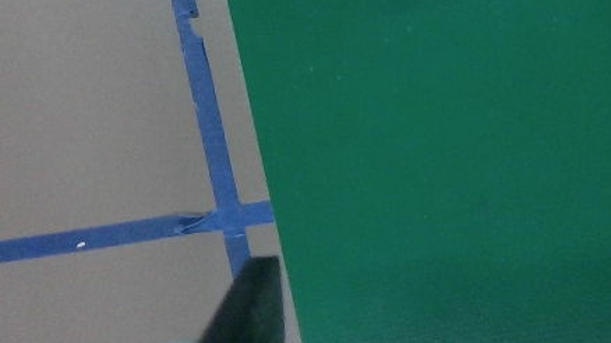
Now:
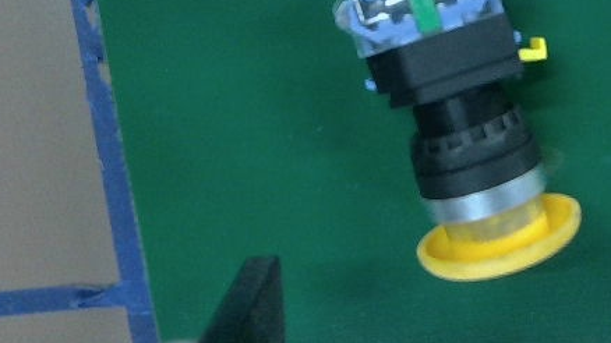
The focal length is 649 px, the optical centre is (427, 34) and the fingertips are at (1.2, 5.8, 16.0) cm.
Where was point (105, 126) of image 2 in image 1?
[196, 70]
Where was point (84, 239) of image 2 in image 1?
[183, 173]
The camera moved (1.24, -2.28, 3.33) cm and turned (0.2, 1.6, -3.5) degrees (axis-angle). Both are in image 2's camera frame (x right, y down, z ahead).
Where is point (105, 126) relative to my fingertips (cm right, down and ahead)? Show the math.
In image 1: (196, 70)
Lens distortion: small
With the camera's turn undone = (196, 70) rotated by (-0.2, -1.6, 3.5) degrees = (173, 58)
Shift in x = 173 - 105 = 68 px
Pixels from centre = 173 - 427 = -254 px
Depth = (focal length * move right - pixels from centre * move ahead) / shift = (649 * 1.24 - (-254) * 3.33) / 68 = (804.76 - (-845.82)) / 68 = 1650.58 / 68 = 24.3 cm
Right of the camera = (x - centre x) * depth / focal length = (105 - 427) * 24.3 / 649 = -12.1 cm
Down from the camera = (y - centre y) * depth / focal length = (126 - 34) * 24.3 / 649 = 3.4 cm
From the fingertips = (right, down, depth) - fingertips = (-12.1, 3.4, 24.3) - (1.2, 5.8, 16.0) = (-13.3, -2.4, 8.3) cm
Between the fingers? no
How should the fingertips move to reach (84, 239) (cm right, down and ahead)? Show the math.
In image 1: (183, 173)
Lens distortion: small
With the camera's turn undone = (183, 173) rotated by (-0.2, -1.6, 3.5) degrees = (154, 161)
Shift in y = 161 - 239 = -78 px
Pixels from centre = 161 - 34 = 127 px
Depth = (focal length * move down - pixels from centre * move ahead) / shift = (649 * (-2.28) - 127 * 3.33) / (-78) = (-1479.72 - 422.91) / (-78) = -1902.63 / (-78) = 24.4 cm
Right of the camera = (x - centre x) * depth / focal length = (84 - 427) * 24.4 / 649 = -12.9 cm
Down from the camera = (y - centre y) * depth / focal length = (239 - 34) * 24.4 / 649 = 7.7 cm
From the fingertips = (right, down, depth) - fingertips = (-12.9, 7.7, 24.4) - (1.2, 5.8, 16.0) = (-14.1, 1.9, 8.4) cm
Between the fingers? no
